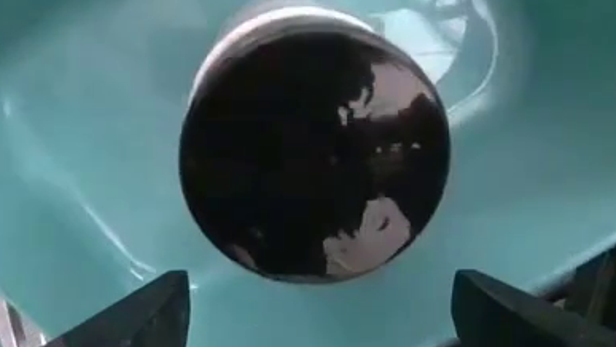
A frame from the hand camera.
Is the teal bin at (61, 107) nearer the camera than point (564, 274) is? Nope
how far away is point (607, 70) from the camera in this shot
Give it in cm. About 16.3 centimeters
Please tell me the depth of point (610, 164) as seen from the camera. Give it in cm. About 15.7 centimeters
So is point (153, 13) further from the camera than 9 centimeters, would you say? Yep
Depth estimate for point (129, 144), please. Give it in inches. About 7.7 inches
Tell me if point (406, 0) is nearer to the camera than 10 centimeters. Nope
